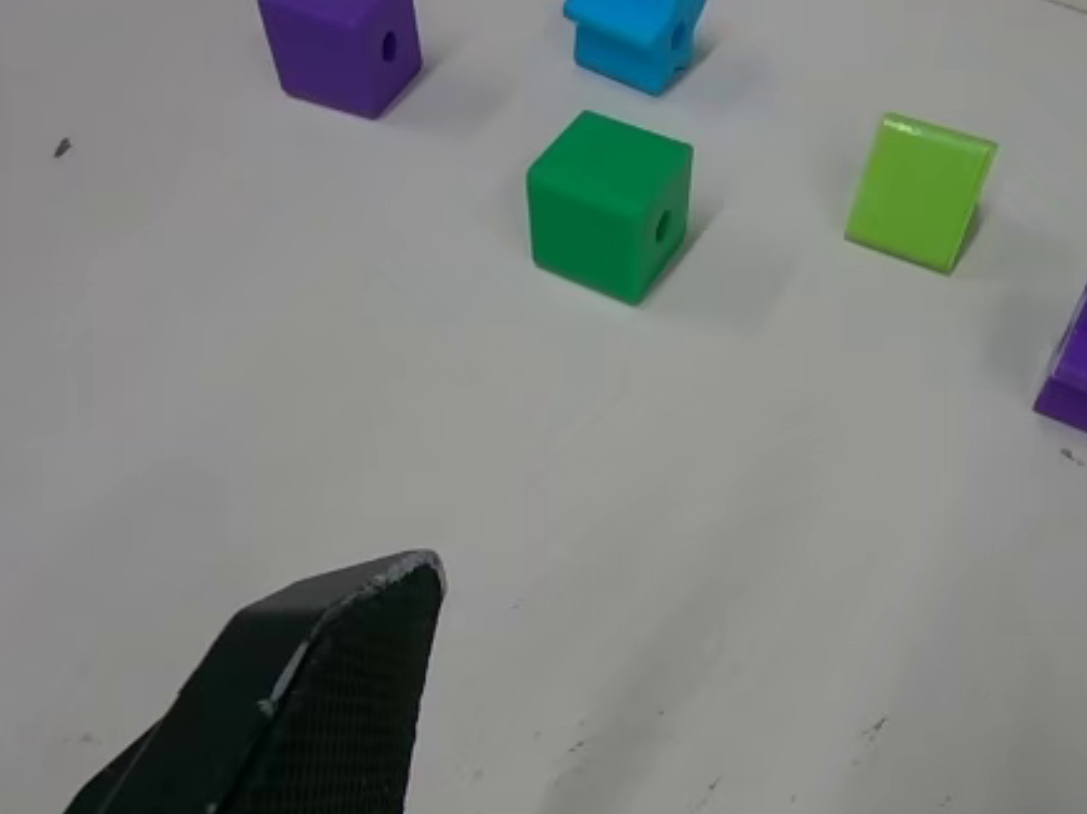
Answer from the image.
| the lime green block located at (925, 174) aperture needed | 3 centimeters |
